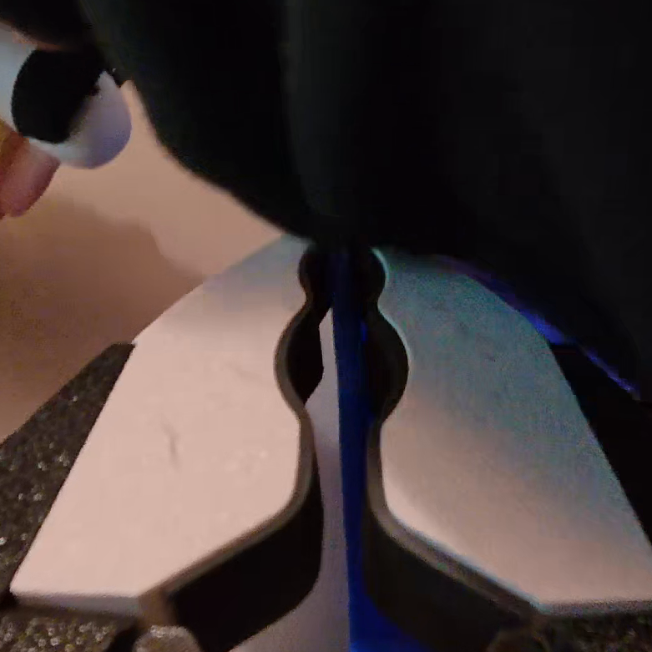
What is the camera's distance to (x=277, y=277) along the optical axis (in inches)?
4.26

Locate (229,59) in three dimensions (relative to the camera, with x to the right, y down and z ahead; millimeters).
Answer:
(-11, -31, 76)

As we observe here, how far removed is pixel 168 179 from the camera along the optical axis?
31.1cm

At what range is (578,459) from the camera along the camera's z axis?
77 mm

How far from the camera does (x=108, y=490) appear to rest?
0.075 meters

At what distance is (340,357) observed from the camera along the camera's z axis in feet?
0.411

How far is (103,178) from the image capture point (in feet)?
1.010

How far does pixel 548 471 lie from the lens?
0.076 metres

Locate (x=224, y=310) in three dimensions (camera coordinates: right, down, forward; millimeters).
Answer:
(-15, -3, 101)

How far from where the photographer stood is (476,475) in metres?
0.076

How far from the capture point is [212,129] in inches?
3.22
